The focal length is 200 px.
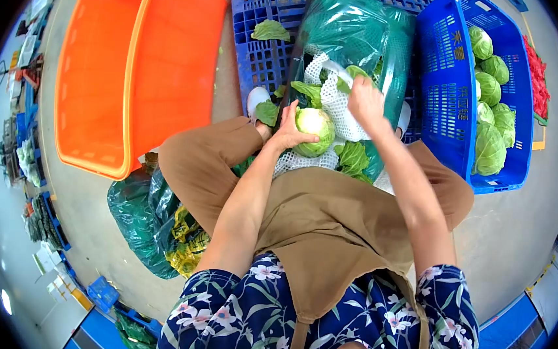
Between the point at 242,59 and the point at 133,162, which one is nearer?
the point at 133,162

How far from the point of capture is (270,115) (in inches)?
26.64

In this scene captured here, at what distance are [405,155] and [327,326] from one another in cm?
29.9

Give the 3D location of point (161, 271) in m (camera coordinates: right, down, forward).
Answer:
(-0.495, 0.403, 0.670)

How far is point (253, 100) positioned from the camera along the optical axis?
68.6 centimetres

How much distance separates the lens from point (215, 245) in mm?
273

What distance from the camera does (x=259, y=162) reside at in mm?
423

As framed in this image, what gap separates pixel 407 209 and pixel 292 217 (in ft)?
0.790

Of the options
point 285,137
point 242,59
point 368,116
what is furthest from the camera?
point 242,59

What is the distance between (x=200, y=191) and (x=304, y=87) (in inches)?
15.26

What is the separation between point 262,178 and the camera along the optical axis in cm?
40.5

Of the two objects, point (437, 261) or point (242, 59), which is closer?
point (437, 261)

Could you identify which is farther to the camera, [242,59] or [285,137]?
[242,59]

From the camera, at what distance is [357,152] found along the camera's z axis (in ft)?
1.964

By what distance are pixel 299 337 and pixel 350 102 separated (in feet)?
1.332

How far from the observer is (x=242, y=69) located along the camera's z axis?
2.318 ft

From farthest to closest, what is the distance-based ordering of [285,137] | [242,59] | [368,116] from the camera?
[242,59] → [285,137] → [368,116]

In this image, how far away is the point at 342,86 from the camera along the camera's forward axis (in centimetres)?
49.2

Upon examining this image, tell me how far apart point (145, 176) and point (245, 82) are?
52.0cm

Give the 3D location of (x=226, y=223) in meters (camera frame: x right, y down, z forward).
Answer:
(-0.087, 0.081, 0.318)

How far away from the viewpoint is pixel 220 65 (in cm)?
85.8

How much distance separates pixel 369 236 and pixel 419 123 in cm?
61.3

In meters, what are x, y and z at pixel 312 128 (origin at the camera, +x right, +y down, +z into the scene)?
(0.084, -0.118, 0.501)
